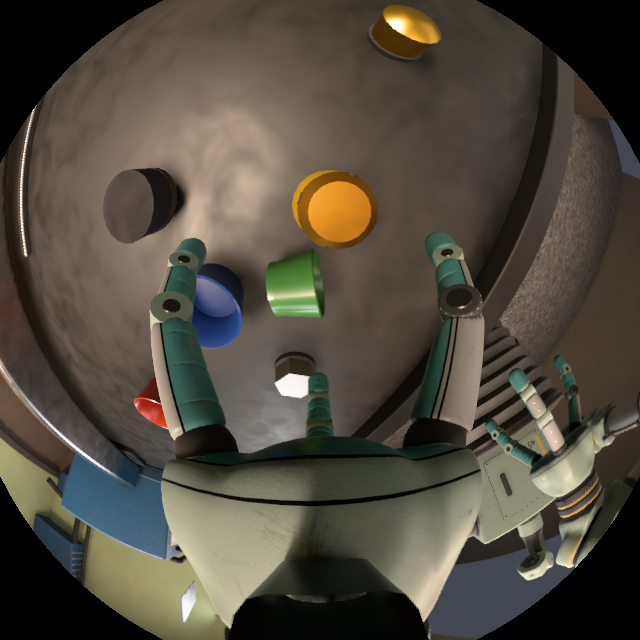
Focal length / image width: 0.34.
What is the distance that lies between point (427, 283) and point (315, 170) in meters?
0.17

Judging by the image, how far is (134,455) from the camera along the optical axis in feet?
1.75

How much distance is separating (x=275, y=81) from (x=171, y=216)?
15.4cm

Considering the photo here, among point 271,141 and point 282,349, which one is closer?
point 271,141

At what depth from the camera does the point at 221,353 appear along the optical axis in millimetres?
256

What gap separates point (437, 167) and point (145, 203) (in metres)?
0.26

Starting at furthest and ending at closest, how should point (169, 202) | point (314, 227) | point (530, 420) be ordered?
1. point (530, 420)
2. point (169, 202)
3. point (314, 227)

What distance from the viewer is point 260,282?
207 mm

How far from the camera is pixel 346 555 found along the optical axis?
15 millimetres

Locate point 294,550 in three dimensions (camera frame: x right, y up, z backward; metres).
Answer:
(-0.003, -0.028, -0.015)

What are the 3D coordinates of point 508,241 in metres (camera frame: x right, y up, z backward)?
(0.225, 0.093, -0.173)

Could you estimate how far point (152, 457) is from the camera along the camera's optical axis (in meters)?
0.57

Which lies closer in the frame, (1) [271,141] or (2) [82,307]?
(1) [271,141]

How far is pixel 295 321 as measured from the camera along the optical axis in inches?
9.38

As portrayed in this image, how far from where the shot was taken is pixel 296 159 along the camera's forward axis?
14.3 cm

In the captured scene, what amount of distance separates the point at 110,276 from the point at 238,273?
0.18 m

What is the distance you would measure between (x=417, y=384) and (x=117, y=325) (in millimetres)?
456

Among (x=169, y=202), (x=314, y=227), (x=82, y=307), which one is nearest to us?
(x=314, y=227)

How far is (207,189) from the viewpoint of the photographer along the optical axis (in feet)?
0.48

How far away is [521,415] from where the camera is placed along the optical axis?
0.818 ft

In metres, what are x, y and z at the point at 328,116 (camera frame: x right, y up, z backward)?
(0.007, 0.169, -0.121)

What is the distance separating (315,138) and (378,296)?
0.562 feet

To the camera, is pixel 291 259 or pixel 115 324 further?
pixel 115 324
